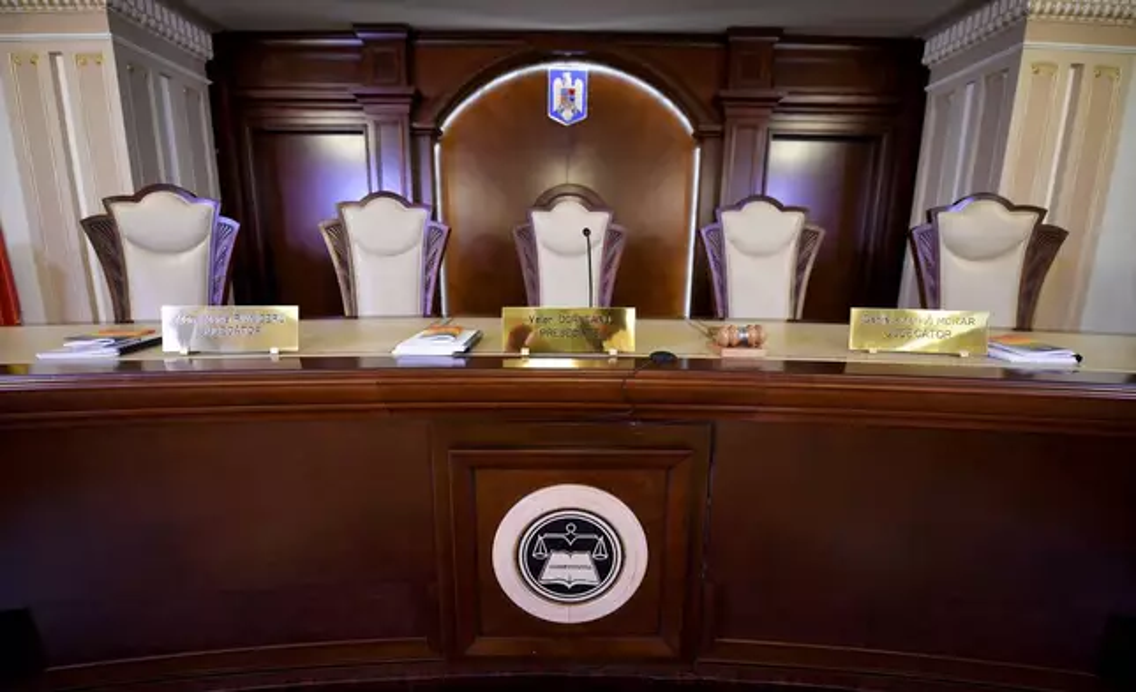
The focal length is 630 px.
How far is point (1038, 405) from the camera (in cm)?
129.7
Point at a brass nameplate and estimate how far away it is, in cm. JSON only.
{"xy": [918, 330], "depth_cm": 148.4}
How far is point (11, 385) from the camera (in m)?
1.282
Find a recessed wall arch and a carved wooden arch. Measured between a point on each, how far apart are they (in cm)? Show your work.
Recessed wall arch: at (549, 156), depth ~ 387.9 cm
Carved wooden arch: at (588, 57), depth ~ 372.5 cm
Gap across the image ~ 59.0 cm
Depth gap = 387.9 - 372.5 = 15.4 cm
Straight-line distance = sqrt(gap across the image**2 + depth gap**2) = sqrt(59.0**2 + 15.4**2) = 61.0 cm
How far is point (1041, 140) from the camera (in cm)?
312.4
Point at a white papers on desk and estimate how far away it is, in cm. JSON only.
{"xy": [438, 343], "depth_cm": 147.1}
